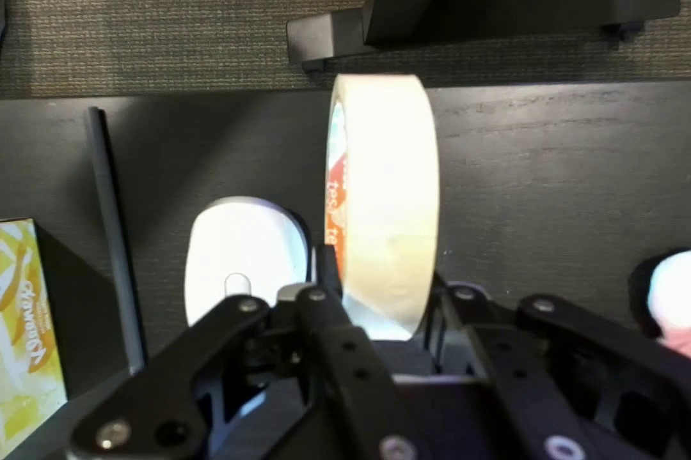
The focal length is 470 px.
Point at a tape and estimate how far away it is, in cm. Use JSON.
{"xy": [389, 178], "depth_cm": 13.7}
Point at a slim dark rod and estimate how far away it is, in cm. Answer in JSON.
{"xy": [113, 236], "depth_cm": 26.0}
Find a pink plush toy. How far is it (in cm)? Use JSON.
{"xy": [672, 294], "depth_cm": 22.2}
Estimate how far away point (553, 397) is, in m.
0.081
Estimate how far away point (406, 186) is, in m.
0.137
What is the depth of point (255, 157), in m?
0.251
